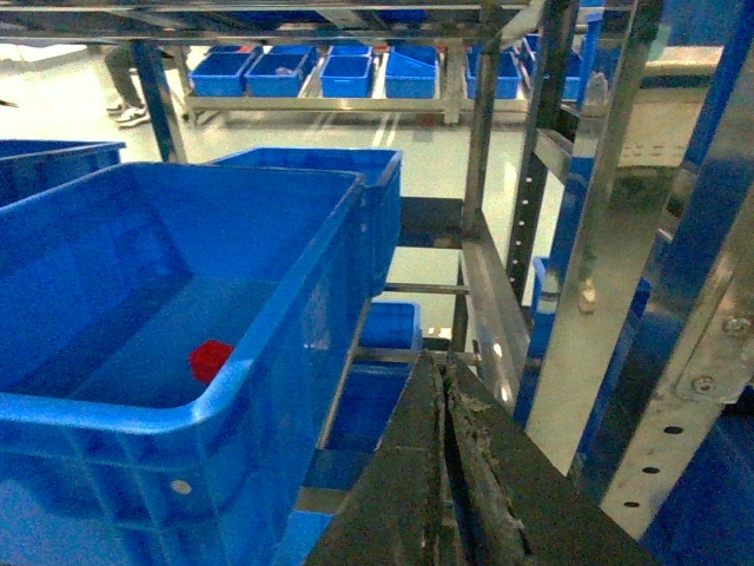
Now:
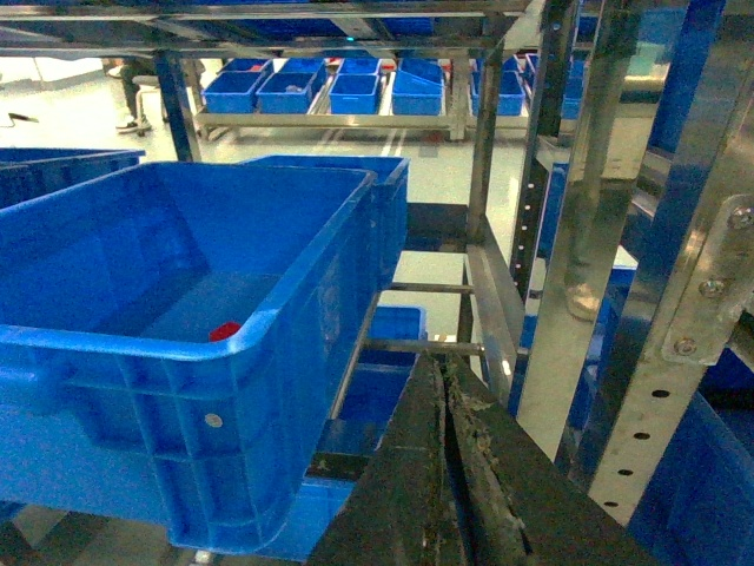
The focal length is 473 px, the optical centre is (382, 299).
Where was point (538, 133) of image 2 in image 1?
[537, 126]
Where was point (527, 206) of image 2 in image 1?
[524, 201]
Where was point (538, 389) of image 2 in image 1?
[544, 430]
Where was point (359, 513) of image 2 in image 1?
on the gripper
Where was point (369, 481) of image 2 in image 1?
on the gripper
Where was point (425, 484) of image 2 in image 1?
on the gripper
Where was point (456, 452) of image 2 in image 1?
on the gripper
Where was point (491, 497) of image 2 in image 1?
on the gripper
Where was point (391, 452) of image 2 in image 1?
on the gripper
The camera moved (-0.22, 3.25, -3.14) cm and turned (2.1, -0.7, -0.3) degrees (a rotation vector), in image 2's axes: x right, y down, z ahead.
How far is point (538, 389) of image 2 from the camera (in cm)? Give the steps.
In image 1: (544, 430)
Lens distortion: small
With the camera's turn undone = (544, 430) rotated by (-2.1, 0.7, 0.3) degrees = (552, 450)
Parallax in y = 450 − 389 = 61 px
Pixels from centre = 450 − 299 = 151 px
Depth = (focal length × move down − pixels from centre × move ahead) / parallax = (473 × 3.25 − 151 × (-3.14)) / 61 = (1537.25 − (-474.14)) / 61 = 2011.39 / 61 = 33.0 cm
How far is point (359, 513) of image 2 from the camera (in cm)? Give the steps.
In image 1: it moves with the camera, so can't triangulate
Depth ≈ 6.8 cm
